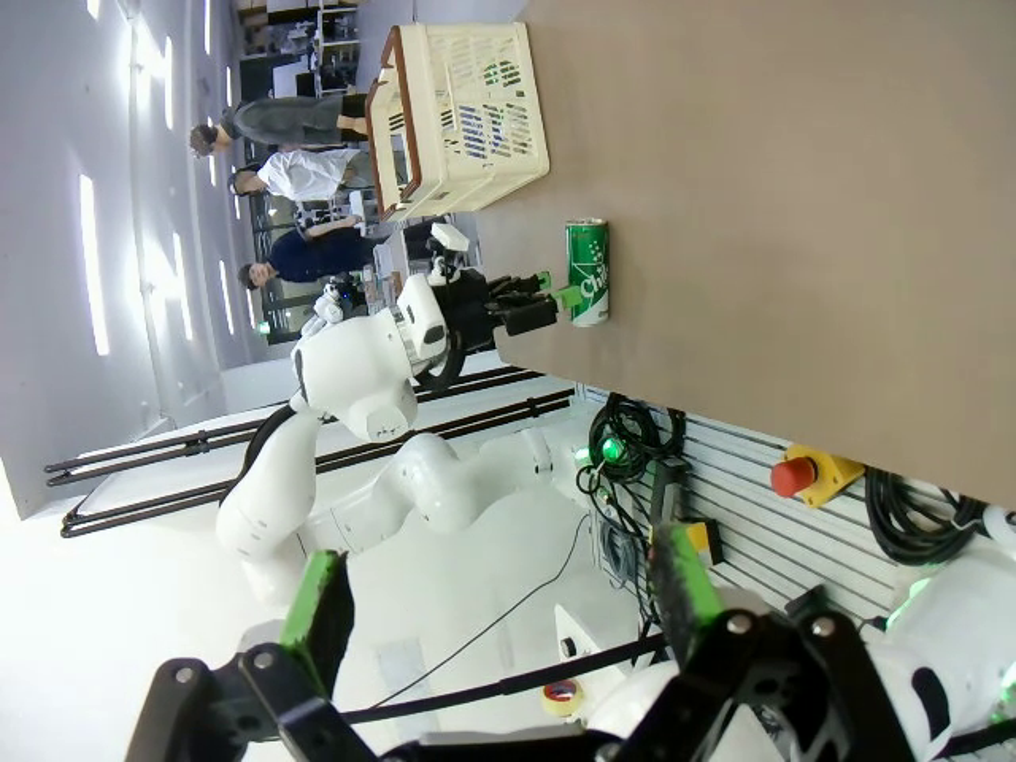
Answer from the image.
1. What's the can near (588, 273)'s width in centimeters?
5.1 centimetres or so.
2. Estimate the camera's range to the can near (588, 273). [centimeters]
Its depth is about 70.9 centimetres.
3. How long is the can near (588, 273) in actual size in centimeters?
close to 13.7 centimetres
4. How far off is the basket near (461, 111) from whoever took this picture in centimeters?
About 74.0 centimetres.
